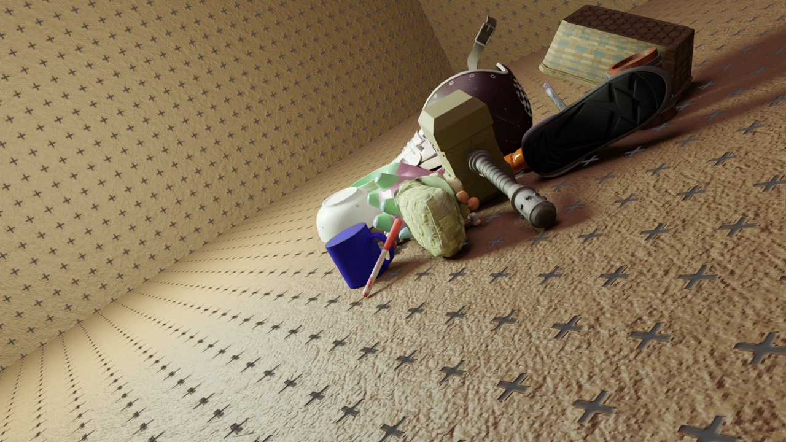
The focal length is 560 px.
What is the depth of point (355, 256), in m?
0.913
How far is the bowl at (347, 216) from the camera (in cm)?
119.1
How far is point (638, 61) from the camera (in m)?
0.902
